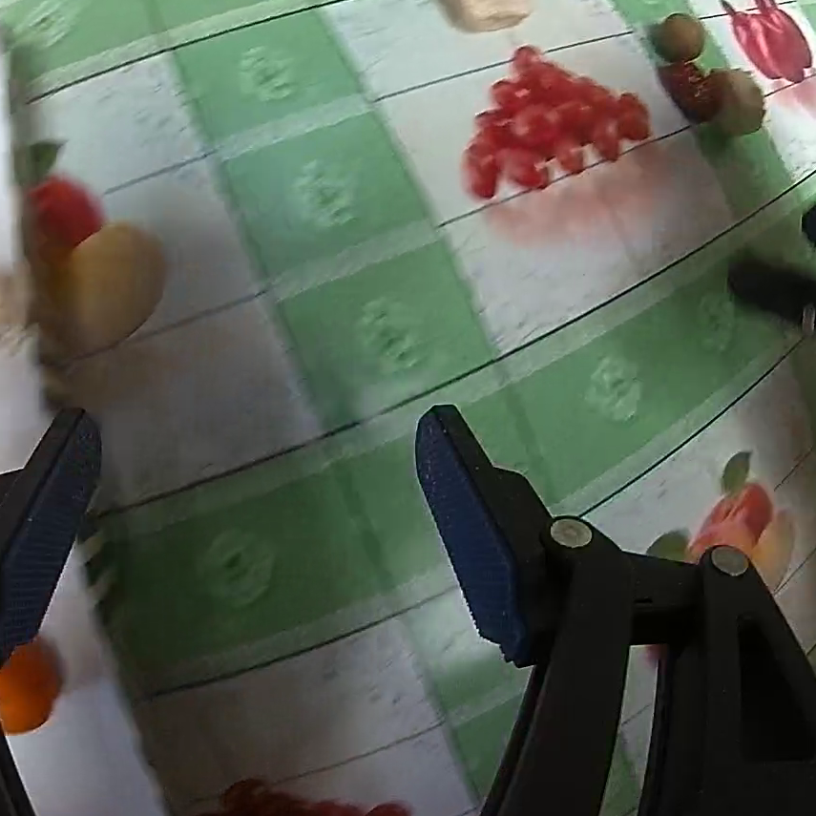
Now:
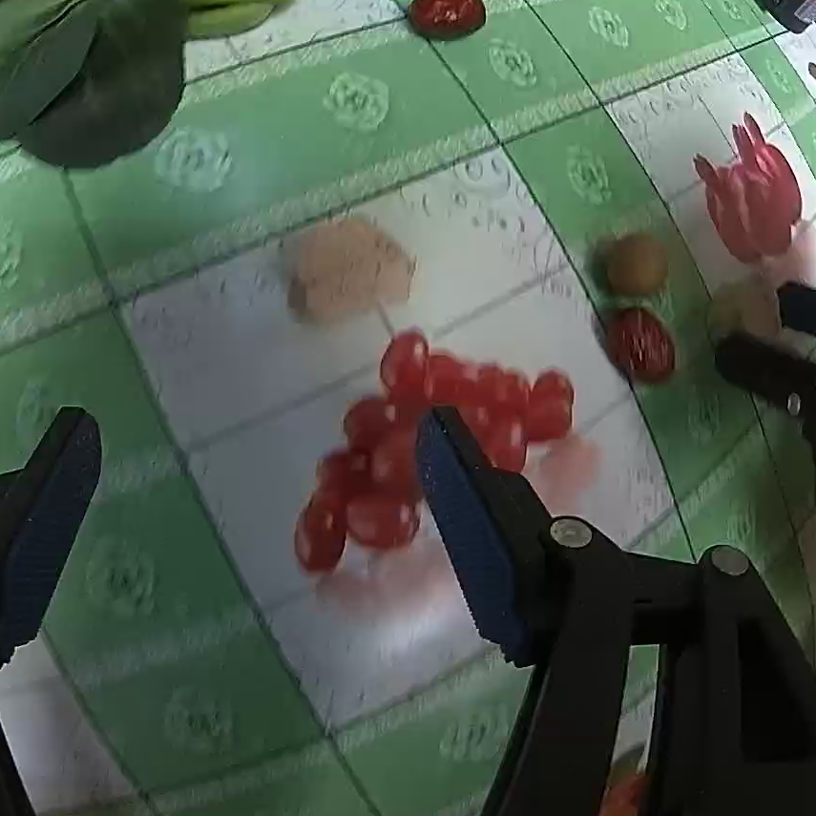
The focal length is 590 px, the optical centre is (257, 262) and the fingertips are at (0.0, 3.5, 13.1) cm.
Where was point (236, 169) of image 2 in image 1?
out of view
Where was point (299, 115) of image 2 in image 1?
out of view
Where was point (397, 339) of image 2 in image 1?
[520, 49]
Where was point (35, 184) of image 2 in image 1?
out of view
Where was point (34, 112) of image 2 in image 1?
out of view
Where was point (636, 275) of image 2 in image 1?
[682, 39]
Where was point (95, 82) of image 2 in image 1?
out of view
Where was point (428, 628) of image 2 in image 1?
[568, 262]
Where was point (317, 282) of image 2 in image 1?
[464, 4]
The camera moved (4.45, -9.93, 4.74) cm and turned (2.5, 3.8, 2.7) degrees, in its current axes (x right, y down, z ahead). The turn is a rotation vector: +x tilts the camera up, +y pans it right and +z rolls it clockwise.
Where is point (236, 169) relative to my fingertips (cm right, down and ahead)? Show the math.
Match in image 1: out of view, so can't triangulate
Depth ≈ 17.7 cm
Right of the camera = (x - centre x) × depth / focal length = (236 - 257) × 17.7 / 590 = -0.6 cm
Down from the camera = (y - centre y) × depth / focal length = (169 - 262) × 17.7 / 590 = -2.8 cm
From the fingertips = (right, down, depth) - fingertips = (-0.6, -2.8, 17.7) - (0.0, 3.5, 13.1) = (-0.6, -6.3, 4.6) cm
Between the fingers? no
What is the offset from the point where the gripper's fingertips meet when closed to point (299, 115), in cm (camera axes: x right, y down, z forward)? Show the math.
Match in image 1: out of view, so can't triangulate
Depth ≈ 18.4 cm
Right of the camera = (x - centre x) × depth / focal length = (299 - 257) × 18.4 / 590 = 1.3 cm
Down from the camera = (y - centre y) × depth / focal length = (115 - 262) × 18.4 / 590 = -4.6 cm
From the fingertips = (right, down, depth) - fingertips = (1.3, -4.6, 18.4) - (0.0, 3.5, 13.1) = (1.3, -8.1, 5.3) cm
Between the fingers? no
